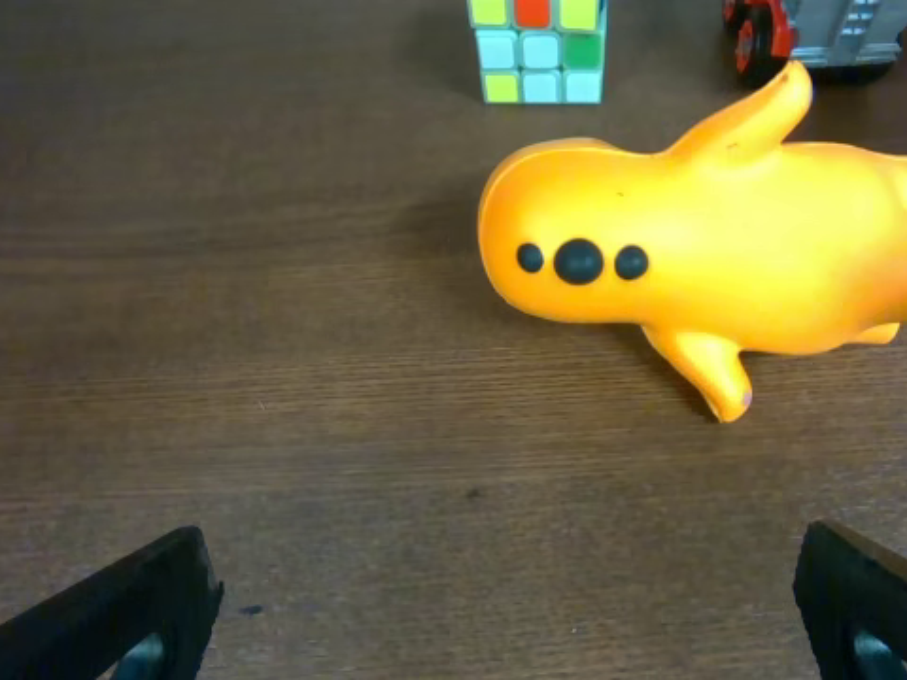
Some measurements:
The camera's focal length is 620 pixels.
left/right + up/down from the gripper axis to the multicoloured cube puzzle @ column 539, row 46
1.1 centimeters to the right, then 7.1 centimeters up.
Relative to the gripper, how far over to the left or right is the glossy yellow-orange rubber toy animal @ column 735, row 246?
6.3 centimeters to the right.
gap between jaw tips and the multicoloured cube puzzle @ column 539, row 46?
Approx. 24.3 centimeters.
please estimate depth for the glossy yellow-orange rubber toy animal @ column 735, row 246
Approx. 17.3 centimeters.
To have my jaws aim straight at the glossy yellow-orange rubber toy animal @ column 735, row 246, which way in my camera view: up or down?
Up.
